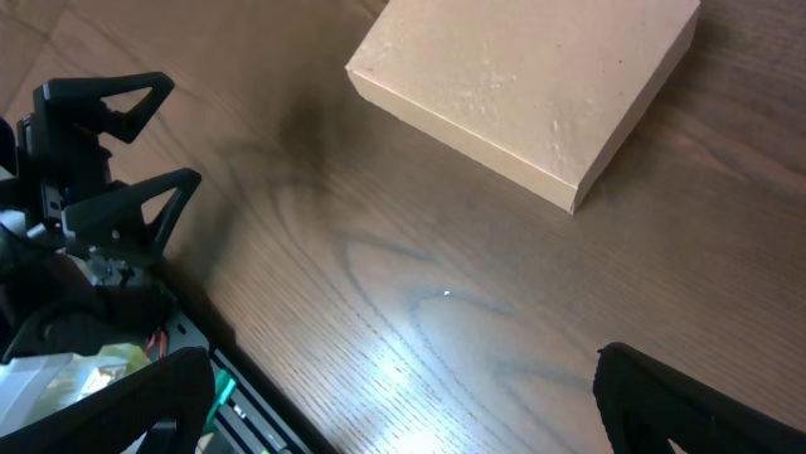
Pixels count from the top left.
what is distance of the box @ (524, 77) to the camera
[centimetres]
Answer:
26.8 centimetres
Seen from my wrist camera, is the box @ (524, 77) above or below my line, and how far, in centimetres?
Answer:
up 4.8 centimetres
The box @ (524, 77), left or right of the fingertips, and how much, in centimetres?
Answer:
right 8.1 centimetres
